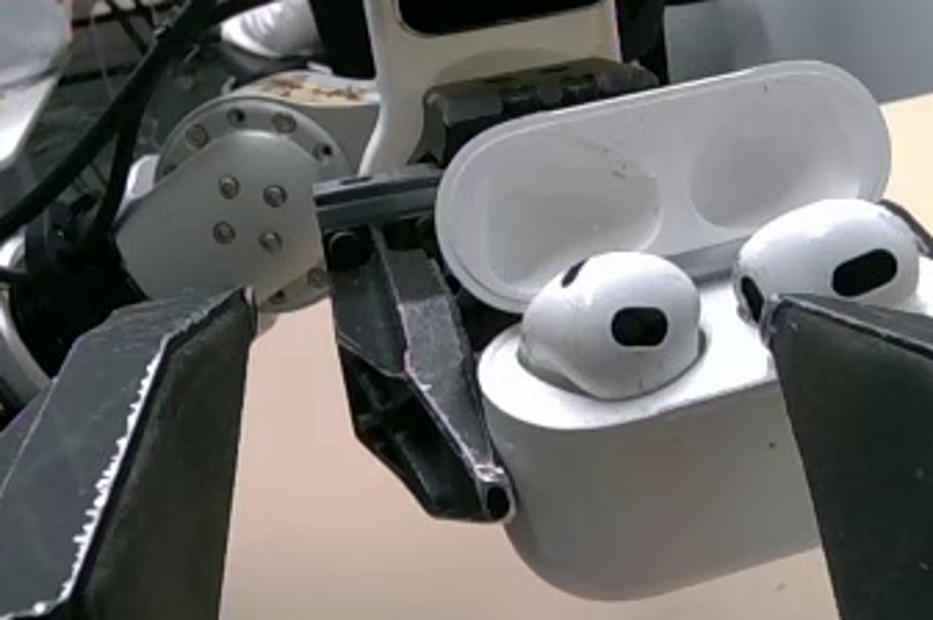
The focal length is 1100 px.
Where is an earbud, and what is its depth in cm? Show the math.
Pixel: (610, 333)
Edge pixels: (521, 326), (699, 326)
Size in pixels = 699 - 521 = 178 px
True size: about 1.9 cm
Depth = focal length * true size / size in pixels = 1100 * 1.9 / 178 = 11.7 cm
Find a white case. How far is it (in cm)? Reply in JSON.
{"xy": [665, 488], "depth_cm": 11.8}
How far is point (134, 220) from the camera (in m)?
0.27
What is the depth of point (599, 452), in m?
0.12
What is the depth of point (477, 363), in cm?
13.9
